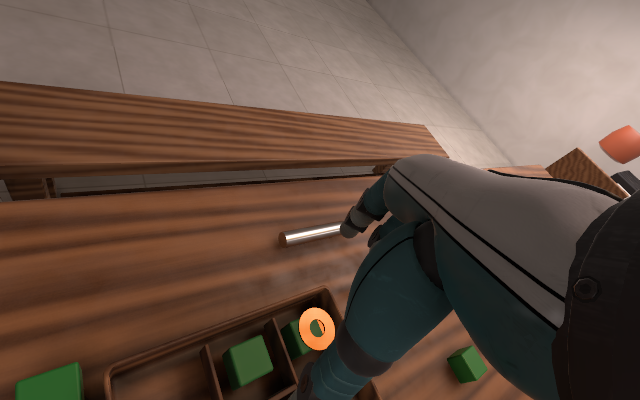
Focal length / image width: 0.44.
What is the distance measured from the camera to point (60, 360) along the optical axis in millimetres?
308

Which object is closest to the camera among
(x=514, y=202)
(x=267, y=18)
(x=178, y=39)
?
(x=514, y=202)

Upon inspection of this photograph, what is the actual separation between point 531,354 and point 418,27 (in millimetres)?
5661

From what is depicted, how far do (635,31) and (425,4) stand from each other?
2623mm

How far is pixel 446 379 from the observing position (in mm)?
517

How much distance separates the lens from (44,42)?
1.51m

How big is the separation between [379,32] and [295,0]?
5.169ft

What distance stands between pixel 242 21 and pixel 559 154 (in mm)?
3770

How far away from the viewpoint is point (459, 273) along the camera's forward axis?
0.07 m

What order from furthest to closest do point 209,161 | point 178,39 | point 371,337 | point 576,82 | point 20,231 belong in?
point 576,82, point 178,39, point 209,161, point 20,231, point 371,337

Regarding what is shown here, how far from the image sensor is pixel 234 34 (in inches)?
97.38

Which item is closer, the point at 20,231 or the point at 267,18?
the point at 20,231

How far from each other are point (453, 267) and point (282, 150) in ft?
3.73

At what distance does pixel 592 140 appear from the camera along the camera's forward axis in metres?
3.26

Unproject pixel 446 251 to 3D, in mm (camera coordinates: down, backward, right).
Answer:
(13, -73, 31)

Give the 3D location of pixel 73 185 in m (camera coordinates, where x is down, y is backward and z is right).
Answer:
(-0.057, -1.173, -0.974)

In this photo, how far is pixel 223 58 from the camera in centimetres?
218.9

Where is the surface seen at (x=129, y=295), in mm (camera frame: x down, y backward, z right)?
(119, -370, -238)

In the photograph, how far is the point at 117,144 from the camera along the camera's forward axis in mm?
848

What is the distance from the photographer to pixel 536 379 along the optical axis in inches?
2.10

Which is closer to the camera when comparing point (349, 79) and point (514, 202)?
point (514, 202)

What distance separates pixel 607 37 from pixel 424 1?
8.140 ft

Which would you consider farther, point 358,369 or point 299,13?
point 299,13
